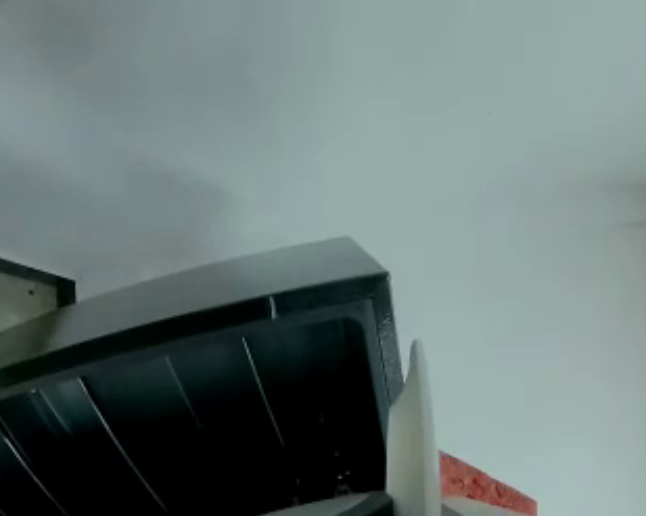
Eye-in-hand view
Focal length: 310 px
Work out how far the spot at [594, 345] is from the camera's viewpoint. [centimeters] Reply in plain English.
In camera coordinates, the spot at [594, 345] has a depth of 84.4 centimetres.
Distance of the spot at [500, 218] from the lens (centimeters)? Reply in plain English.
The depth of the spot at [500, 218] is 97.4 centimetres.
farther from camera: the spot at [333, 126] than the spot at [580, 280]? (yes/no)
no
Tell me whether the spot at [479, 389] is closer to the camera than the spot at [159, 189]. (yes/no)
no
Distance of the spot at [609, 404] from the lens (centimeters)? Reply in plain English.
The scene depth at the spot at [609, 404] is 78.0 centimetres.
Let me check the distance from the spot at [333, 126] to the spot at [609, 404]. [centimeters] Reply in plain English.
The straight-line distance between the spot at [333, 126] and the spot at [609, 404] is 130.6 centimetres.
